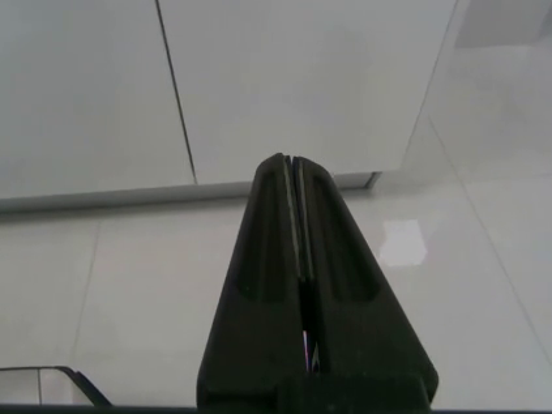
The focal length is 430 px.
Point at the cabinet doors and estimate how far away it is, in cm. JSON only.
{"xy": [300, 52], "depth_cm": 63.6}
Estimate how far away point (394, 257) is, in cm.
82.3
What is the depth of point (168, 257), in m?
0.826
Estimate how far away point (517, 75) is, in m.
1.177
